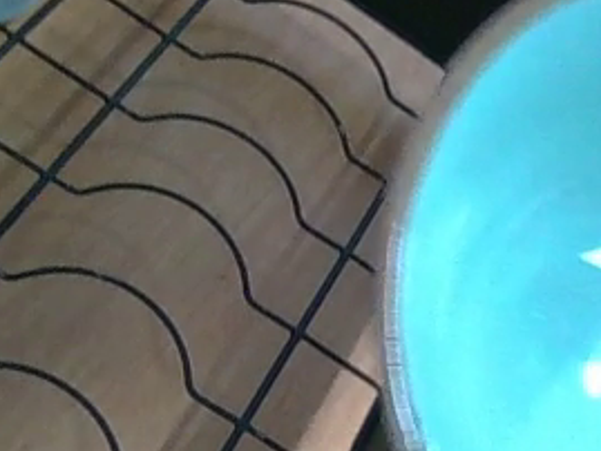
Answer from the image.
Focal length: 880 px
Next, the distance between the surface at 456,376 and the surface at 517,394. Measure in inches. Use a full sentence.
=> The straight-line distance between the surface at 456,376 and the surface at 517,394 is 0.6 in.
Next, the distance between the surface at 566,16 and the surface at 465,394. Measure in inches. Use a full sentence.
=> The straight-line distance between the surface at 566,16 and the surface at 465,394 is 2.5 in.
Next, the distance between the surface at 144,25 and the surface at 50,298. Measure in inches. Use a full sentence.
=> The straight-line distance between the surface at 144,25 and the surface at 50,298 is 4.5 in.
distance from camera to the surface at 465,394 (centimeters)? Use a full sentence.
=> The estimated depth of the surface at 465,394 from the camera is 15.1 cm.
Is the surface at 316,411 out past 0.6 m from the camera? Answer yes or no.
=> No
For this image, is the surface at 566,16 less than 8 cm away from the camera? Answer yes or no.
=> No
